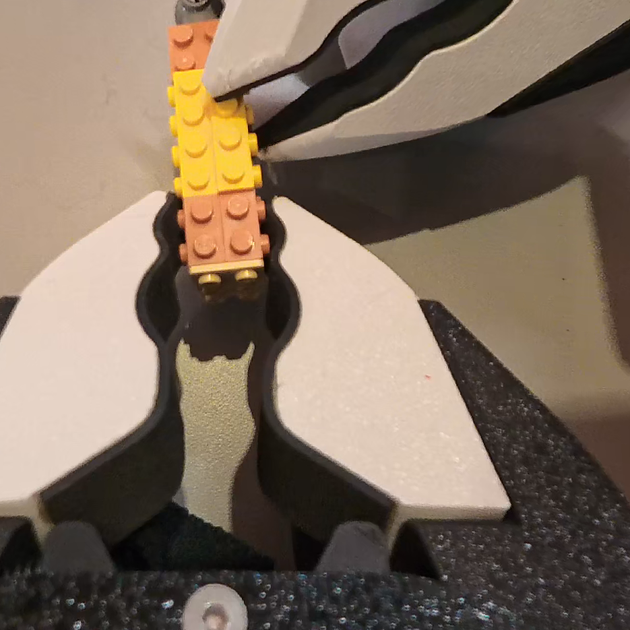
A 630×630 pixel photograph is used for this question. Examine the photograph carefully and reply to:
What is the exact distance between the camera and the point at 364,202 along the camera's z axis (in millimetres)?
175

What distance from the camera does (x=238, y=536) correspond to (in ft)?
0.477

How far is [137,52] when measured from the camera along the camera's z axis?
17.2 cm

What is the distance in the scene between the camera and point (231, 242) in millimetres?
112

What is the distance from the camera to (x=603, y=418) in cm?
17.3

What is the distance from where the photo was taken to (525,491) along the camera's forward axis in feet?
0.237

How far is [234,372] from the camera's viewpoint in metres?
0.155

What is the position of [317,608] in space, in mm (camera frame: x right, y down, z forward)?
(-1, 26, 54)

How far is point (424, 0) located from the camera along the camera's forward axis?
0.585 ft

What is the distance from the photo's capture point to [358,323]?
0.091 metres
